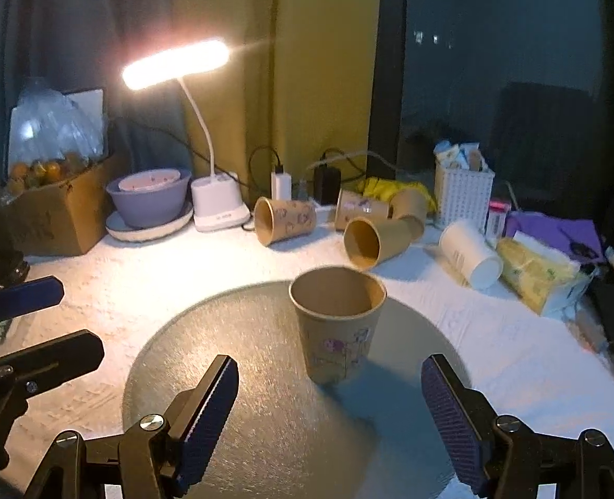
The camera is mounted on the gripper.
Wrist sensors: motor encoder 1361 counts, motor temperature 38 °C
Would the tissue pack near (537, 266) be farther from the viewpoint than the lit desk lamp near (216, 192)? -> No
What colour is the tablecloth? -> White
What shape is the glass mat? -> The glass mat is round.
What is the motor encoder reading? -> The motor encoder reads 1361 counts.
i need the depth for the white basket near (465, 188) -> 19.9 inches
Nearer to camera: the purple bowl near (148, 195), or the brown paper cup near (336, 329)? -> The brown paper cup
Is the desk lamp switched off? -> No, the desk lamp is switched on.
